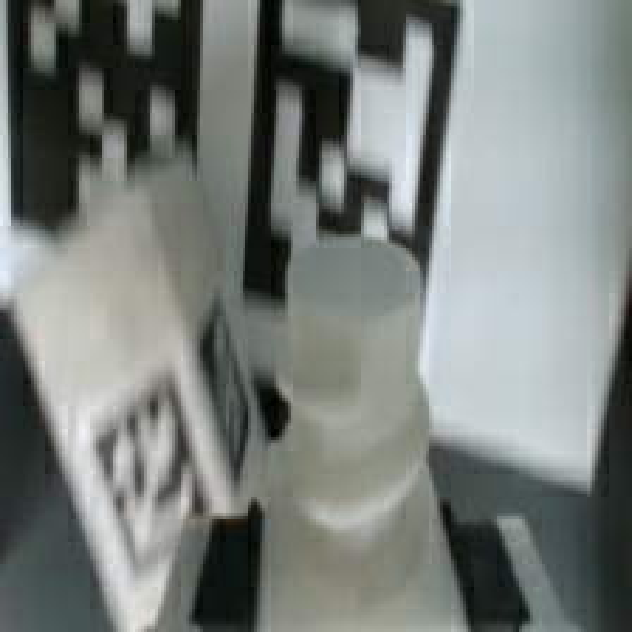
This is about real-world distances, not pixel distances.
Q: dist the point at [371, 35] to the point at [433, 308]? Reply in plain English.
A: The direct distance between the point at [371, 35] and the point at [433, 308] works out to 43 mm.
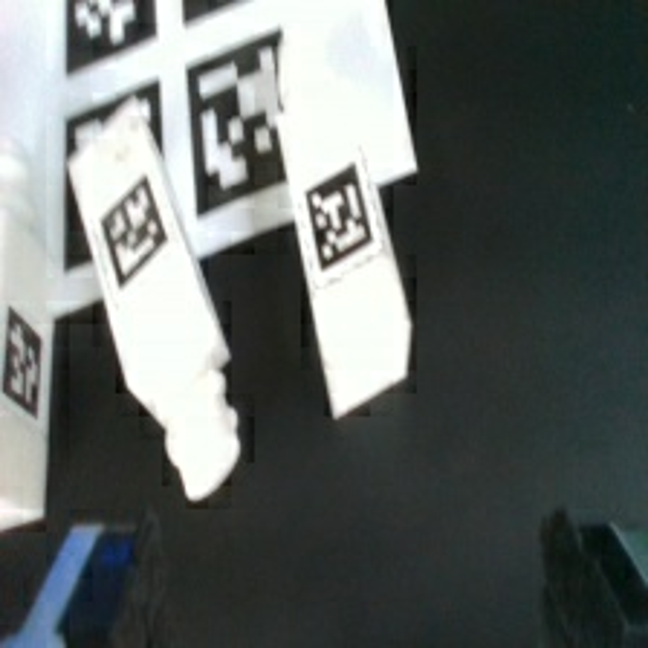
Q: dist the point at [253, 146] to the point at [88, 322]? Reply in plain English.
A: The direct distance between the point at [253, 146] and the point at [88, 322] works out to 84 mm.
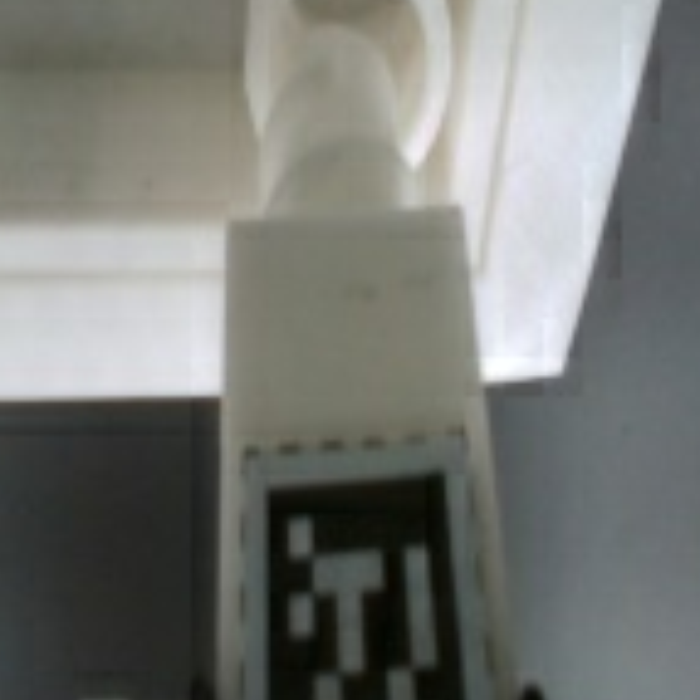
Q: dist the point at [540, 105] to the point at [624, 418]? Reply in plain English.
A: The direct distance between the point at [540, 105] and the point at [624, 418] works out to 106 mm.
